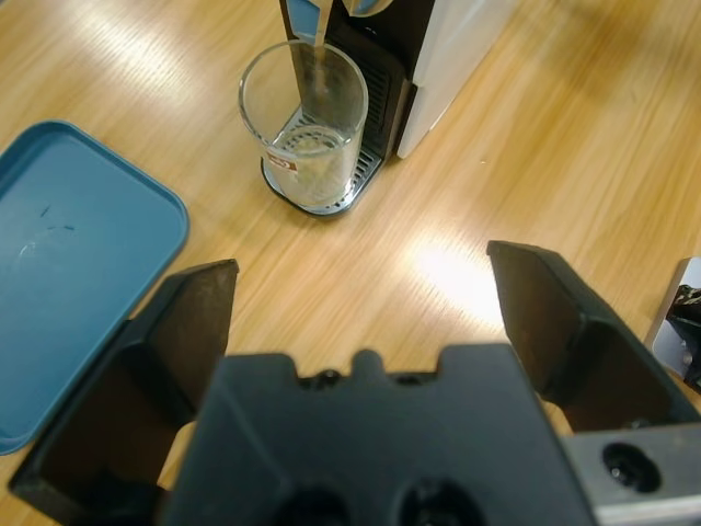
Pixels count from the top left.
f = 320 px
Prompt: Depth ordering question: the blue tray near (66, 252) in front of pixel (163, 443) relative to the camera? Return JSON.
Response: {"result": false}

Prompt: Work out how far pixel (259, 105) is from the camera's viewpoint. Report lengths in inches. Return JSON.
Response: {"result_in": 8.0}

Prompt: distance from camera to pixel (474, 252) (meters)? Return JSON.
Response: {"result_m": 0.289}

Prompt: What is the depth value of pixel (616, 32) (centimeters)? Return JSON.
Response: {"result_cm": 33.9}

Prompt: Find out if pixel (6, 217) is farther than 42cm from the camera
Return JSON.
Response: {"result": false}

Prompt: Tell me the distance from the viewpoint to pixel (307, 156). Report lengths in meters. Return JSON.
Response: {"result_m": 0.178}

